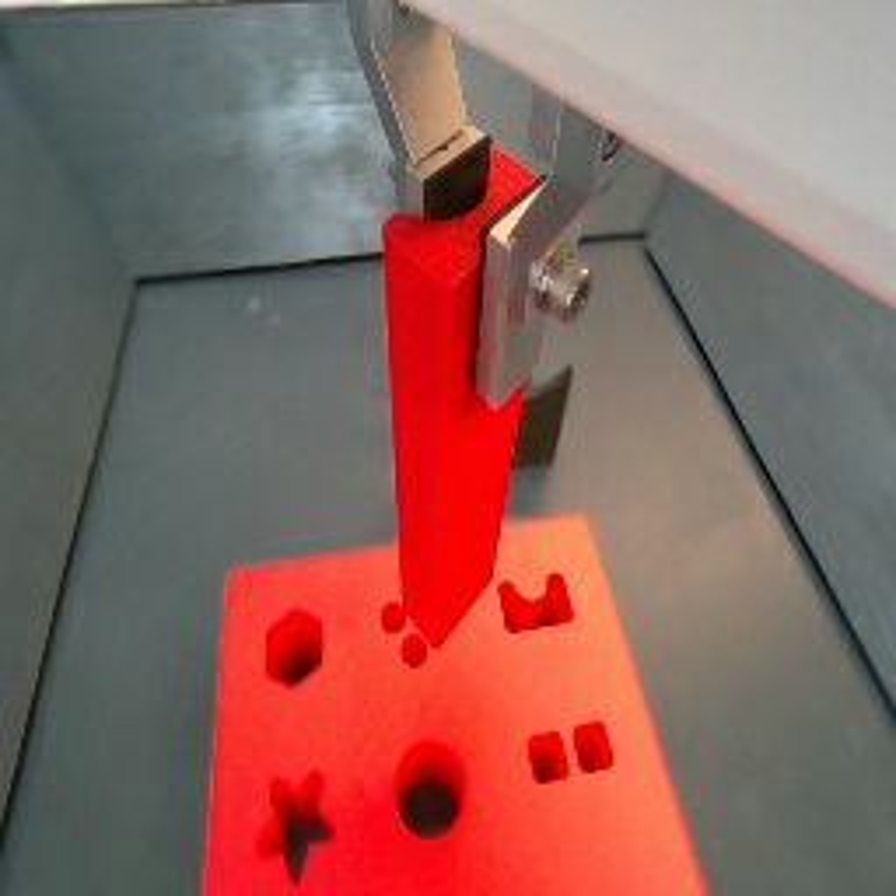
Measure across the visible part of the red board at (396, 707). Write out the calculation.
Physical size ≈ 22.8 cm
Edges: (218, 707), (645, 707)
Size in pixels = 645 − 218 = 427 px
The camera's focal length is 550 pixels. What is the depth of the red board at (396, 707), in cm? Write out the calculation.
Distance = focal length × physical size / size in pixels = 550 × 22.8 / 427 = 29.4 cm
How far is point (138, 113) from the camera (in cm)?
59.3
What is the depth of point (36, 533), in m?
0.36
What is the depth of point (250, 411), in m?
0.46
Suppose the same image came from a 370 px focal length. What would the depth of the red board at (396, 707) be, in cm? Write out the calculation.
Distance = focal length × physical size / size in pixels = 370 × 22.8 / 427 = 19.8 cm
